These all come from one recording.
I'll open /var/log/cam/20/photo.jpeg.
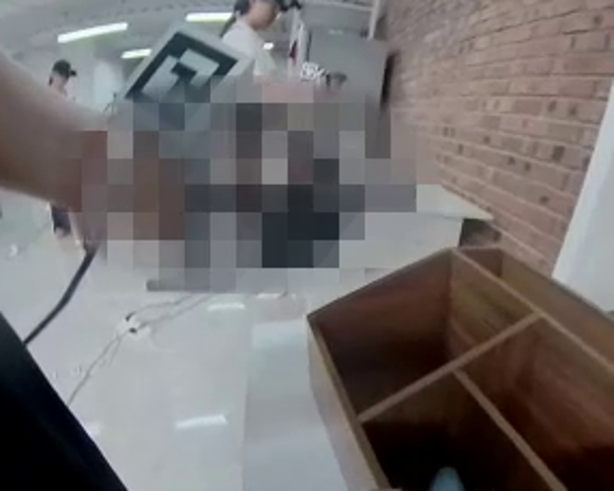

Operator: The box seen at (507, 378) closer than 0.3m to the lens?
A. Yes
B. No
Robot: A.
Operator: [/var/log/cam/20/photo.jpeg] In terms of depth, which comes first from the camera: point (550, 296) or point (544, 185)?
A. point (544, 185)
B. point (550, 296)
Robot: B.
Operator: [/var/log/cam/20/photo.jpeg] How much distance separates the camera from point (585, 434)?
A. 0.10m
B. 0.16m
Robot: A.
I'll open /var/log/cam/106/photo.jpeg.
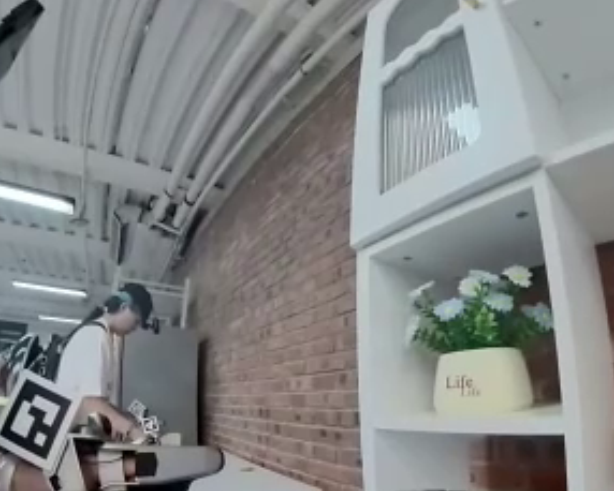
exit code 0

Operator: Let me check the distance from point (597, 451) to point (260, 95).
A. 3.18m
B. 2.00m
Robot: B.
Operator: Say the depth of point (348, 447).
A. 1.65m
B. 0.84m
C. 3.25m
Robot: B.
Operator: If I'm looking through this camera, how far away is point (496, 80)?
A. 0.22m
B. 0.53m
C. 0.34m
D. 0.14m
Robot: C.
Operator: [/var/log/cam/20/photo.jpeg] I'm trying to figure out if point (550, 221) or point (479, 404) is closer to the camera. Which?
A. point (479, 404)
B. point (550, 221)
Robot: A.
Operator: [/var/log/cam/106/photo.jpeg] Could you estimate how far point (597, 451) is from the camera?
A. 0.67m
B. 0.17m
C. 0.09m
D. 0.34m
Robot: B.
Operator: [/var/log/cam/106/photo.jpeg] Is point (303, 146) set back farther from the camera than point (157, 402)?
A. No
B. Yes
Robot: A.
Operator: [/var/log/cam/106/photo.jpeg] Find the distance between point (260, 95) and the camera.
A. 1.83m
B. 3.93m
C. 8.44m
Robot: A.
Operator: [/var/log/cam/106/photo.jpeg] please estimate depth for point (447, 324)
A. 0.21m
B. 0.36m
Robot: B.
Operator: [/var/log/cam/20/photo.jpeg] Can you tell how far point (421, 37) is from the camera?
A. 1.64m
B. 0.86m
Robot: A.
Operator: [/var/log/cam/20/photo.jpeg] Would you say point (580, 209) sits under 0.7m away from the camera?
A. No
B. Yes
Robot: B.
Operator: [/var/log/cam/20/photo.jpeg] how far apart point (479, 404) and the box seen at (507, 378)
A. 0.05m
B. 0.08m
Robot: A.
